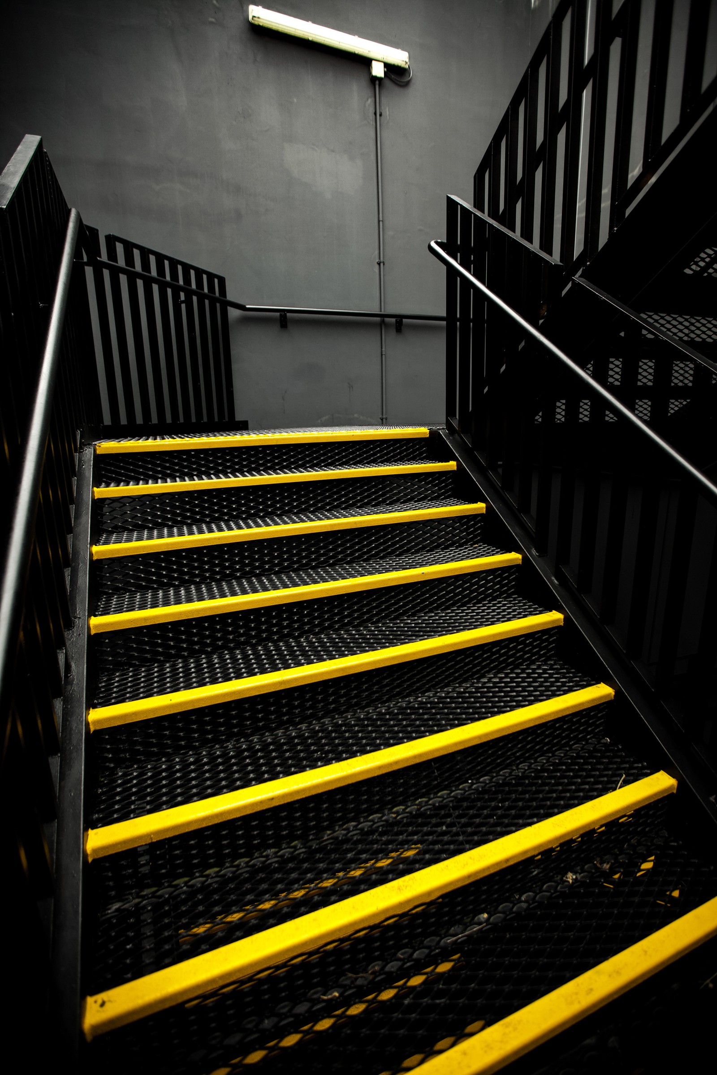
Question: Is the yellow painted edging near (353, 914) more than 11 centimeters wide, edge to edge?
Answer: no

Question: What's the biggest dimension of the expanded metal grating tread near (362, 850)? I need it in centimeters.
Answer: roughly 109.1 centimeters

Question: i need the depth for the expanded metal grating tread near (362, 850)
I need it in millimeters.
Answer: roughly 1152 millimeters

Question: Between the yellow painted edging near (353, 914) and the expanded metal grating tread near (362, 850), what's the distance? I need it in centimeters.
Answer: roughly 11.8 centimeters

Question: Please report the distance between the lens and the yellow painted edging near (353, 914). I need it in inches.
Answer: roughly 41.4 inches

